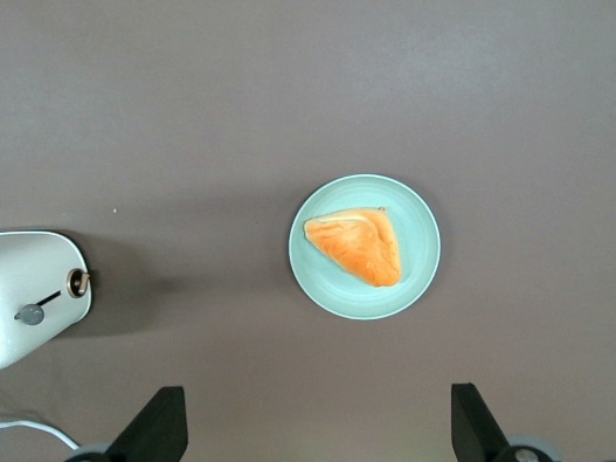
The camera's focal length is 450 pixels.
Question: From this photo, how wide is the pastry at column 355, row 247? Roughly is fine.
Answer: around 9 centimeters

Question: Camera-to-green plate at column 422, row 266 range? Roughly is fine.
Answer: around 61 centimeters

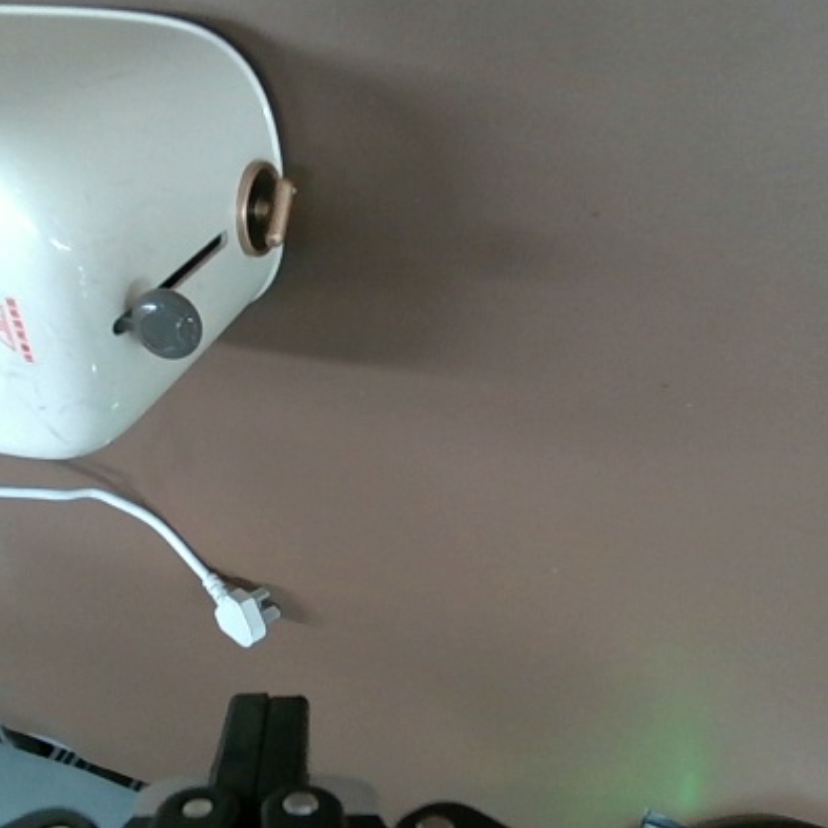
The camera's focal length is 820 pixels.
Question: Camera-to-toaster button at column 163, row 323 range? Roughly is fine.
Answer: around 26 centimeters

